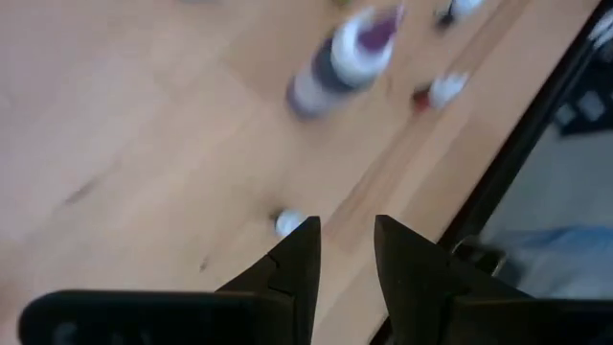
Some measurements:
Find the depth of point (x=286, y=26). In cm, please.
23.2 cm
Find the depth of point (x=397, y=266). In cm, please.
8.3 cm
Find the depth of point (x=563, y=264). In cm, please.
30.2 cm
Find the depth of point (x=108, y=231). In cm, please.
19.3 cm
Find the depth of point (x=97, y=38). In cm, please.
19.3 cm
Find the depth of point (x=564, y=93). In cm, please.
31.1 cm
